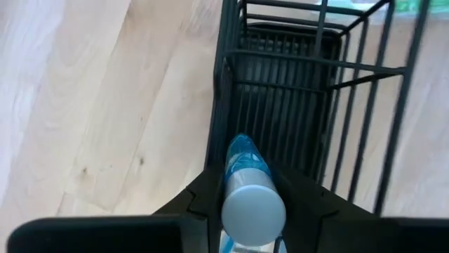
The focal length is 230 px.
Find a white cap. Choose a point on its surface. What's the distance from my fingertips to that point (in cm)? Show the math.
Where the fingertips would meet: at (247, 168), depth ~ 11.0 cm
White cap: at (253, 211), depth ~ 7.3 cm
Forward = object depth - fingertip depth = 7.3 - 11.0 = -3.7 cm
Right of the fingertips ~ -0.1 cm
Down from the fingertips ~ 0.7 cm
Distance = sqrt(forward**2 + right**2 + down**2) = sqrt((-3.7)**2 + (-0.1)**2 + 0.7**2) = 3.8 cm
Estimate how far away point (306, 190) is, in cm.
7.4
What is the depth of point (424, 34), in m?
0.179
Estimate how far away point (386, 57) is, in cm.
18.1
